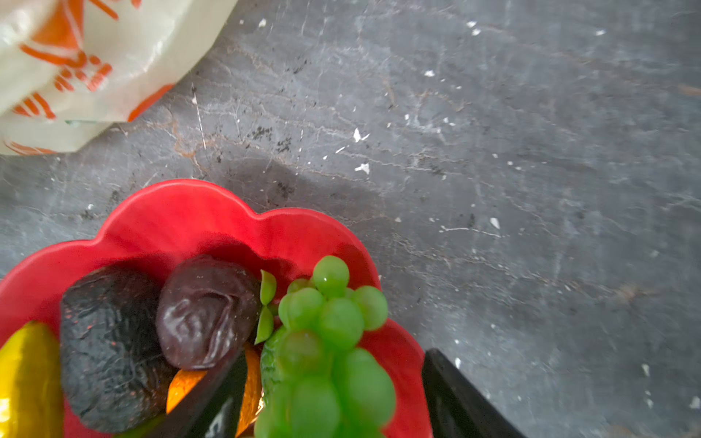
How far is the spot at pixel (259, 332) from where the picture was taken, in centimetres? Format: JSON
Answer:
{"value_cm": 14.4}
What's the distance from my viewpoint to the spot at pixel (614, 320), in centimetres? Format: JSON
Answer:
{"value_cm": 19.5}
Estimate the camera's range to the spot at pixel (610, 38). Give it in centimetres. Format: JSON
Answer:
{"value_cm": 20.6}
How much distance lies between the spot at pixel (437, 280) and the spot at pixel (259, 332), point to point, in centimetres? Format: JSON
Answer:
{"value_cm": 13.3}
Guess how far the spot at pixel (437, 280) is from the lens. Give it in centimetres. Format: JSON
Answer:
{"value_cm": 19.1}
